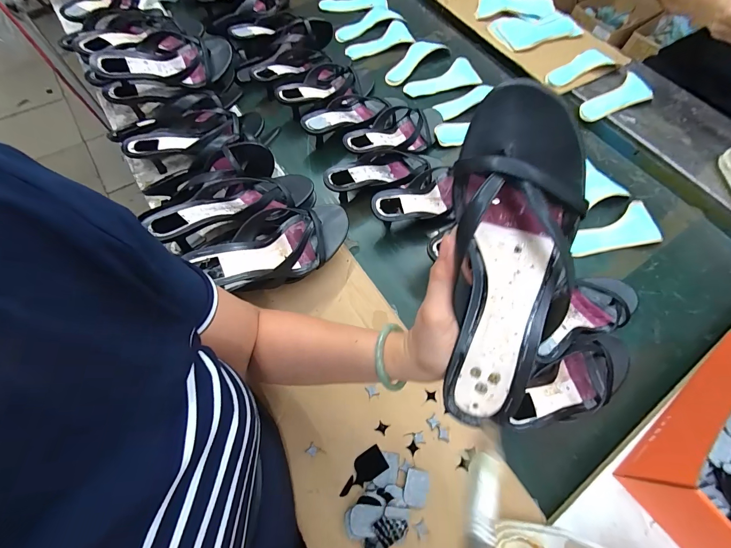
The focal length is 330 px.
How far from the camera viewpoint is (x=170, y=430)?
204 mm

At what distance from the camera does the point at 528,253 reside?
0.25 m

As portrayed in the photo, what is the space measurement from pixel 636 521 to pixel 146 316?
547 mm

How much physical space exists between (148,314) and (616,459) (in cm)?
52.8

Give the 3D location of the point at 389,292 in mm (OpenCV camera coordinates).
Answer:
(41, 32, 567)

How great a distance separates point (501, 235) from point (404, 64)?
2.311 ft

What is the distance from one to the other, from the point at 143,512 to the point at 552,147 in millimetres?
329

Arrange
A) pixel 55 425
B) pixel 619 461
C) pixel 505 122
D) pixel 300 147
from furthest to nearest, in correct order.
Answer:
pixel 300 147, pixel 619 461, pixel 505 122, pixel 55 425

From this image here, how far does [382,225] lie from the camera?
1.938 feet

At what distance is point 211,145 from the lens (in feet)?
1.72

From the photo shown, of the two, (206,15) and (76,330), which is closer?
(76,330)

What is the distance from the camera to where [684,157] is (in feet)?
2.14

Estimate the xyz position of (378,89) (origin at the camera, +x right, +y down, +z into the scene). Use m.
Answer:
(0.030, -0.427, 0.763)

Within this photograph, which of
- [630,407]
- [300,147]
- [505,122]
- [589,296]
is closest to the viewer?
[505,122]

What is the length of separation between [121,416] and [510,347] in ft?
0.83

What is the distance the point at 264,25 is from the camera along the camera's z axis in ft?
2.54

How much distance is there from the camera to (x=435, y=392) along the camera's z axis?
1.437ft

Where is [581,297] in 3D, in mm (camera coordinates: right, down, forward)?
(347, 38, 529)

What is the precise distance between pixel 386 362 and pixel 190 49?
71.6cm

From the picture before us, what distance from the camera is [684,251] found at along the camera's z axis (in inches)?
22.65

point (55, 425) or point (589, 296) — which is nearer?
point (55, 425)

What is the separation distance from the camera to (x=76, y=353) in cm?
17.3

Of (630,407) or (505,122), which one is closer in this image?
(505,122)
